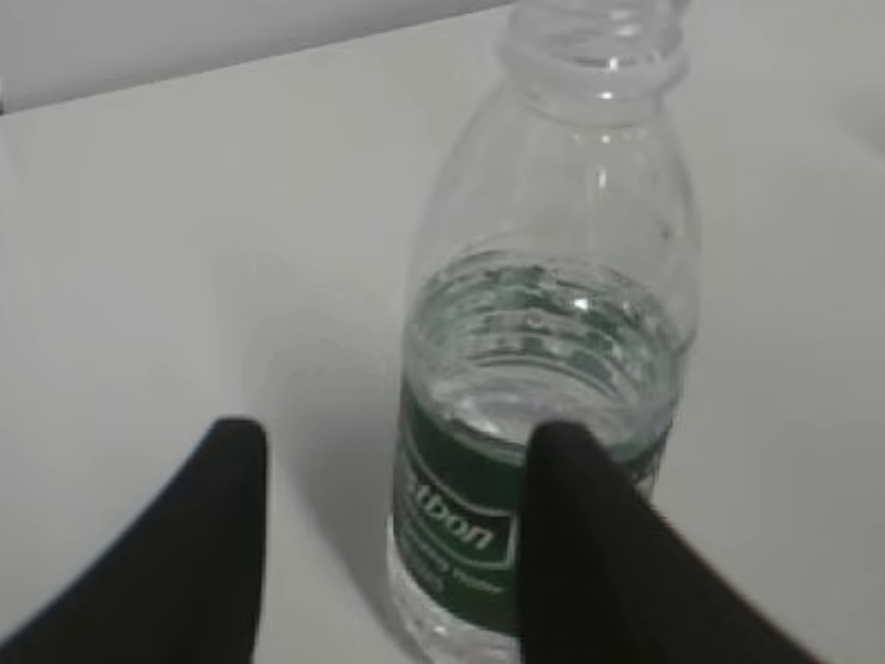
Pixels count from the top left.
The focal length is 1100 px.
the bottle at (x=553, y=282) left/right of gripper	Right.
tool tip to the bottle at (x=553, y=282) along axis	0.086m.
